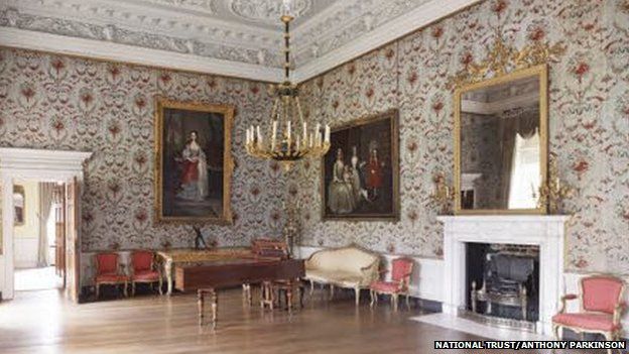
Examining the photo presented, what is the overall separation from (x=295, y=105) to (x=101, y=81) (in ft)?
14.0

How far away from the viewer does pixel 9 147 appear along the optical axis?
1010cm

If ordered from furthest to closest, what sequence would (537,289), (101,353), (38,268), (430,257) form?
(38,268)
(430,257)
(537,289)
(101,353)

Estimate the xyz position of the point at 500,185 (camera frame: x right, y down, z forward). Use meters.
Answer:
(2.62, 0.11, 7.76)

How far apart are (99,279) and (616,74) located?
908cm

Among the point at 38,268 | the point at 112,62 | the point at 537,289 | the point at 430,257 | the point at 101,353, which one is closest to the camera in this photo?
the point at 101,353

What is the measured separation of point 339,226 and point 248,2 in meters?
4.74

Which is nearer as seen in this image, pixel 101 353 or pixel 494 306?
pixel 101 353

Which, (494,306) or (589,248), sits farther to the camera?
(494,306)

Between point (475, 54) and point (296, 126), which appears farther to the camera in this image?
point (296, 126)

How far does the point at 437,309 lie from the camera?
873 cm

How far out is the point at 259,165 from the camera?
1285 centimetres

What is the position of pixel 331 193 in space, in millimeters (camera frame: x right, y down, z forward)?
(349, 338, 11570)

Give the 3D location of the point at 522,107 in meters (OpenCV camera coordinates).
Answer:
(2.84, -0.95, 7.52)

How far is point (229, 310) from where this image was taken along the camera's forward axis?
8.91 m

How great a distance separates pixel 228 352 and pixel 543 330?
3.94 metres

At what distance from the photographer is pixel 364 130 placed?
419 inches

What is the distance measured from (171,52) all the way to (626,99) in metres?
8.64

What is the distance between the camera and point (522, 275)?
755 cm

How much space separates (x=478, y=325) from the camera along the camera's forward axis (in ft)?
24.8

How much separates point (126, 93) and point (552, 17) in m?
8.11

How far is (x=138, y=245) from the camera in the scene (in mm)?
11305

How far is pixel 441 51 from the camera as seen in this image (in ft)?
29.2
